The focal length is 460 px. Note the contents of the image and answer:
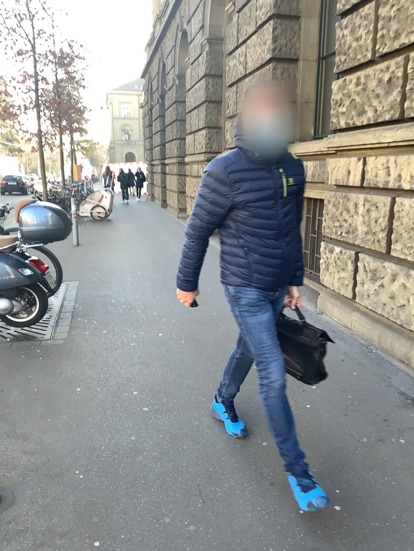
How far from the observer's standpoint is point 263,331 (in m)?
2.11

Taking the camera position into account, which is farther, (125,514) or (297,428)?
(297,428)

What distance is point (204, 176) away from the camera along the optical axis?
2041mm

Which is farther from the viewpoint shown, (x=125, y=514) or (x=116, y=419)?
(x=116, y=419)

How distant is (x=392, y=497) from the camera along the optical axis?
81.4 inches

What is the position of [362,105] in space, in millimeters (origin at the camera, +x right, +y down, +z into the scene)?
(1291, -1358, 3783)

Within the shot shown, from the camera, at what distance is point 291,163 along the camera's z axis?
7.12 feet

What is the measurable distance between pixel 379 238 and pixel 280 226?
6.10 feet

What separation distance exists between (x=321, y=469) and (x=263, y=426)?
0.43 metres

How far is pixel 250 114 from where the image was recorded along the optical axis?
1909 millimetres

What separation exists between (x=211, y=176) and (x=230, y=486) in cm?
142

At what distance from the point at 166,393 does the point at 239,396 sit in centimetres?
48

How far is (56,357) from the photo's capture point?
3572mm

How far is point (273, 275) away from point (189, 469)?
40.8 inches

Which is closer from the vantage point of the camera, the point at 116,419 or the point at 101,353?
the point at 116,419

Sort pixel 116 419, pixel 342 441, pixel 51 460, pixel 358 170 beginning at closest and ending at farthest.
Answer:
1. pixel 51 460
2. pixel 342 441
3. pixel 116 419
4. pixel 358 170

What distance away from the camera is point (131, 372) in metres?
3.30

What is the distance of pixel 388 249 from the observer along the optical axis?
359 centimetres

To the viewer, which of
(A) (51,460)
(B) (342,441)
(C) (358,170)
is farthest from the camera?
(C) (358,170)

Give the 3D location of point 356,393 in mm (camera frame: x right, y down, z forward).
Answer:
(979, 815, 2992)

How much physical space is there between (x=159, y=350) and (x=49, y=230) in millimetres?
1420

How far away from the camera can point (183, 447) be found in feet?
7.93

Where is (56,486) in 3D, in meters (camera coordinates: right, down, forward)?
(-0.69, 1.00, 2.11)
